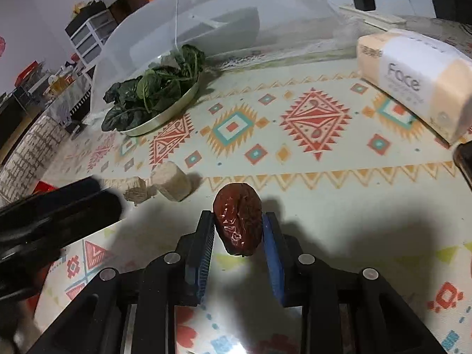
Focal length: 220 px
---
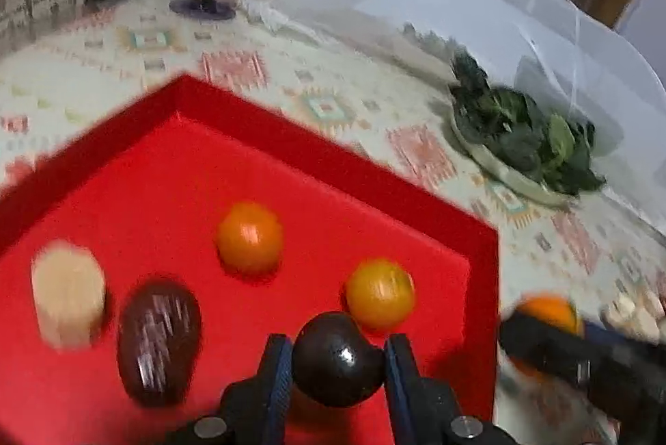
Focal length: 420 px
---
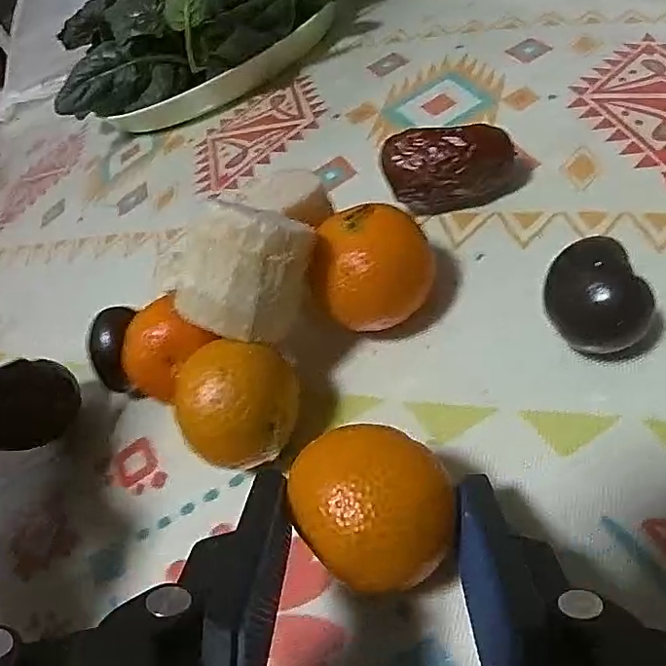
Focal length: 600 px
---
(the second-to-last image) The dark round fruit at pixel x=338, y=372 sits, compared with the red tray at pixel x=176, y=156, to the right in the photo.
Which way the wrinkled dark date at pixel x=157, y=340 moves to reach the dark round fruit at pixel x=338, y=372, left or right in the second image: right.
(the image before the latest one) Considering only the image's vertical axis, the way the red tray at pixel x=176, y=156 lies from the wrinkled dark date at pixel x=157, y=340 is up.
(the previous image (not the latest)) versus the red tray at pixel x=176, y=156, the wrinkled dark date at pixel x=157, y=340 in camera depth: closer
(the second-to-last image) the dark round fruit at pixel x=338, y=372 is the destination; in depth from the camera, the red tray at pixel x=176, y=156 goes closer
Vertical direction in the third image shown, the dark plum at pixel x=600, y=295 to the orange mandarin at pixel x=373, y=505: down.
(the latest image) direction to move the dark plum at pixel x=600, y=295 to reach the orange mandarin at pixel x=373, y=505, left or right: left
